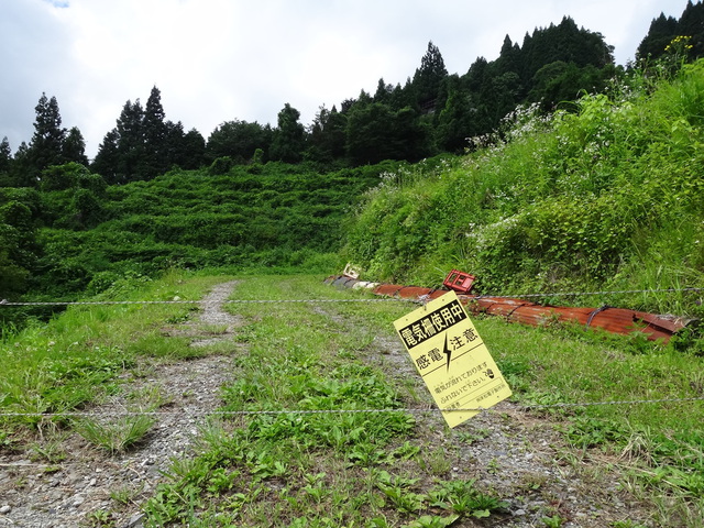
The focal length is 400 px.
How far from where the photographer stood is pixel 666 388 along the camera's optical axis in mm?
2445

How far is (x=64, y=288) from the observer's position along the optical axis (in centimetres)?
1457

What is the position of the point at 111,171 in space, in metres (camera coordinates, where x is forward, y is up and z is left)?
(47.94, 11.12, 28.75)

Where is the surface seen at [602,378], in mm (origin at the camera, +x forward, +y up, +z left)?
(2625, -753, -1639)

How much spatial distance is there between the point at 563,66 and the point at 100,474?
2125 inches

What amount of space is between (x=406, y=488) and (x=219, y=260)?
2019 centimetres

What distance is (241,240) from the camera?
24.3 metres

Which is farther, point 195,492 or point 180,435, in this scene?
point 180,435

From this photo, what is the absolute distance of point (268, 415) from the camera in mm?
2215

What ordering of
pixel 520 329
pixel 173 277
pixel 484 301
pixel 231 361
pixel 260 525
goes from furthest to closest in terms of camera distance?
pixel 173 277
pixel 484 301
pixel 520 329
pixel 231 361
pixel 260 525

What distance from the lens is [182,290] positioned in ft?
28.5

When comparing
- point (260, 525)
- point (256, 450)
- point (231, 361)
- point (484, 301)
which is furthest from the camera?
point (484, 301)

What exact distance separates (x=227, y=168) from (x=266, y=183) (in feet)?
28.5

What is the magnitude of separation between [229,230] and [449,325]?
2474 cm

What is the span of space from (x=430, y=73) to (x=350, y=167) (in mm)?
36067

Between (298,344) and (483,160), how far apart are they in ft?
19.0

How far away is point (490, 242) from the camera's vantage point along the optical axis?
562 centimetres

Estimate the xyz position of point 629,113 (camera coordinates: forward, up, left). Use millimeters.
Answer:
(5180, 1941, -3590)

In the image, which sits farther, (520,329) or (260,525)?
(520,329)

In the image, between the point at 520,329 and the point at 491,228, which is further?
the point at 491,228

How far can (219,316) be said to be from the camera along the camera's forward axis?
5.57 metres

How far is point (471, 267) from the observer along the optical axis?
19.6 feet

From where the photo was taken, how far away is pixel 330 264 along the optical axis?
625 inches
